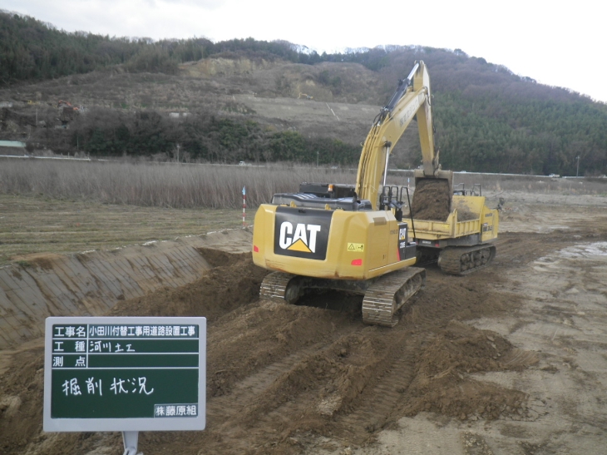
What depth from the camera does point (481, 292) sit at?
9.45 meters

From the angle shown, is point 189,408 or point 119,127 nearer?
point 189,408

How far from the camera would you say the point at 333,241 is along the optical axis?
6.75 m

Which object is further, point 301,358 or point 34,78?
point 34,78

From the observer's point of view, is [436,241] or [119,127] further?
[119,127]

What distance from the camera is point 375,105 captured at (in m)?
62.6

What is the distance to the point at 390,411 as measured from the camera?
469cm

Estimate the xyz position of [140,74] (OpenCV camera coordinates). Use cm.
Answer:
(-1776, -1671, 5800)

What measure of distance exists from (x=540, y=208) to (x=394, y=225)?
21.2 m

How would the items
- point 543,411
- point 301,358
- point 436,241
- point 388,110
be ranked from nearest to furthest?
point 543,411 < point 301,358 < point 388,110 < point 436,241

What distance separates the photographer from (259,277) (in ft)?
29.8

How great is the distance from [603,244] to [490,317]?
9.98 metres

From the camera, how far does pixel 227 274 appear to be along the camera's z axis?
904 cm

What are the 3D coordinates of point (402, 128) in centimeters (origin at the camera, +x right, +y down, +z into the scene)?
(174, -175, 938)

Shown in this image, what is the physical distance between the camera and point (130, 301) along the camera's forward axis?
739cm

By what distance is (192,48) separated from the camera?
246 ft

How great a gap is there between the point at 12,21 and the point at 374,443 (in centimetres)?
6583

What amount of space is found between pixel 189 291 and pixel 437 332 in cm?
358

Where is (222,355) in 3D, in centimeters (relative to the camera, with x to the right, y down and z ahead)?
(-86, 135, 561)

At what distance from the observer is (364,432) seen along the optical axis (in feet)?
14.0

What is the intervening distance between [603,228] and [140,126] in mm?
26805

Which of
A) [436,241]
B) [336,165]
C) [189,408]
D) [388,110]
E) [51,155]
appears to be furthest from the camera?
[336,165]

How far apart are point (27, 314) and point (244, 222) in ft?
27.7
